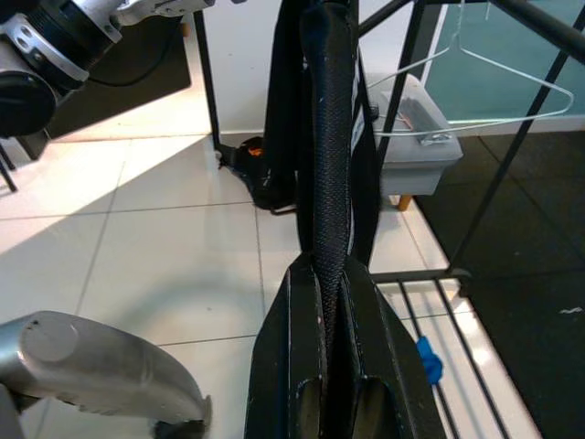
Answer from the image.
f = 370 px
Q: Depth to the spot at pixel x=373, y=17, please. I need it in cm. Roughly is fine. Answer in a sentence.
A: The estimated depth of the spot at pixel x=373, y=17 from the camera is 59 centimeters.
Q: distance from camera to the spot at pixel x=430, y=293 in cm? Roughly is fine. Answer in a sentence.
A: From the viewpoint of this photo, the spot at pixel x=430, y=293 is 111 centimeters away.
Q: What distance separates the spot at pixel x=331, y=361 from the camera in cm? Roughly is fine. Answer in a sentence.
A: Seen from the camera, the spot at pixel x=331, y=361 lies at a depth of 8 centimeters.
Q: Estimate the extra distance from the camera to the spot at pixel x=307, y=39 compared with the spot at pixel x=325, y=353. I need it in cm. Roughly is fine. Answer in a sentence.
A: Along the optical axis, the spot at pixel x=307, y=39 is offset behind the spot at pixel x=325, y=353 by 5 centimeters.
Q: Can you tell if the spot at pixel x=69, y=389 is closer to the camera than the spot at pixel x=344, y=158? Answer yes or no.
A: no
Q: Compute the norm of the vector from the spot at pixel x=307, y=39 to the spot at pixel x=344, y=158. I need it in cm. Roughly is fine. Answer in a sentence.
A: The spot at pixel x=344, y=158 lies at a distance from the spot at pixel x=307, y=39 of about 5 centimeters.
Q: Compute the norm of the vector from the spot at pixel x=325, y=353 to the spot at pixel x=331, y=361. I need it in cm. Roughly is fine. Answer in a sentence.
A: The spot at pixel x=325, y=353 and the spot at pixel x=331, y=361 sit about 1 centimeter from each other.
